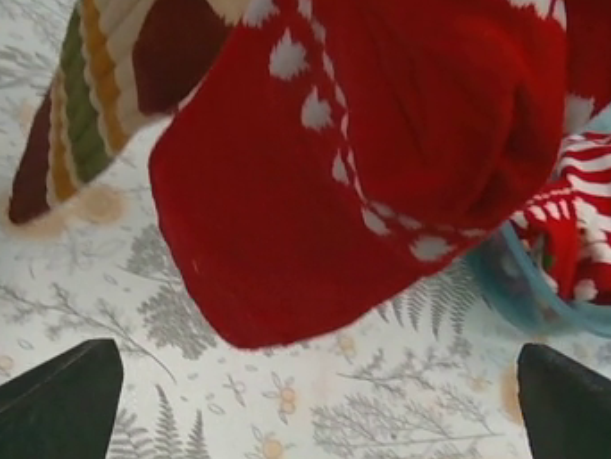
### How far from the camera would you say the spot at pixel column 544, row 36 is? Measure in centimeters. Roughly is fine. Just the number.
11

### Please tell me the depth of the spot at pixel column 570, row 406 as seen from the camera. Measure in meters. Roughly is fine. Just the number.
0.11

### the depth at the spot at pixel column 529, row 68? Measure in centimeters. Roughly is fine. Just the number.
12

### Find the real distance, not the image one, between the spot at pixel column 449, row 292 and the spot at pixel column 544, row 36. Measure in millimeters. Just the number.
434

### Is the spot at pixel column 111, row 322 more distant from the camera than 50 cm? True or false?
false

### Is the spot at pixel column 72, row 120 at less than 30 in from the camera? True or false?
true

